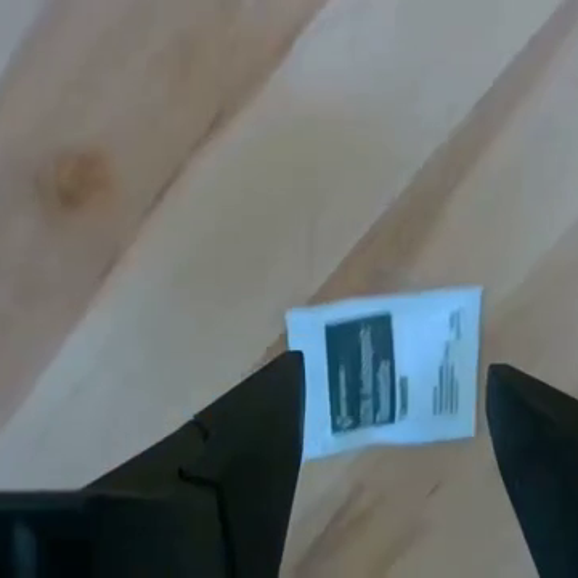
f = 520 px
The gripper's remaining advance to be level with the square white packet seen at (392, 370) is 4.3 cm.
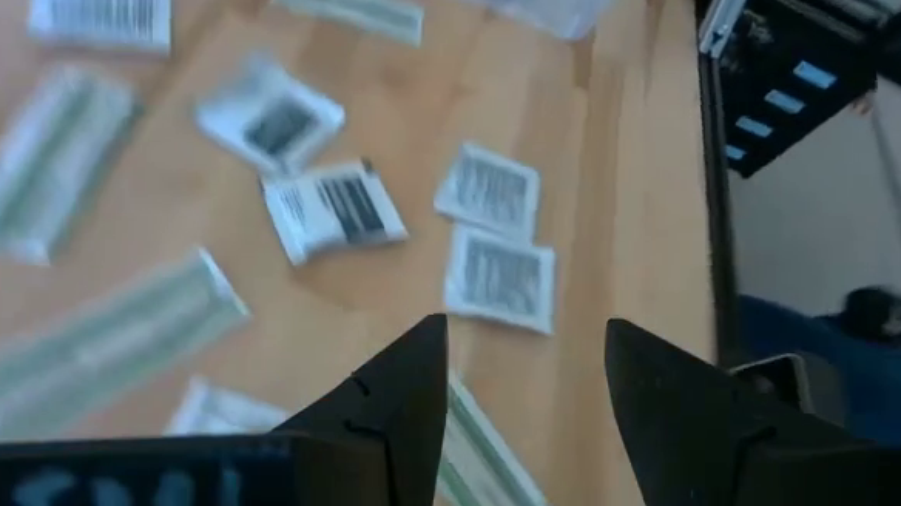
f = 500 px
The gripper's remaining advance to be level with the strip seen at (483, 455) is 7.4 cm.
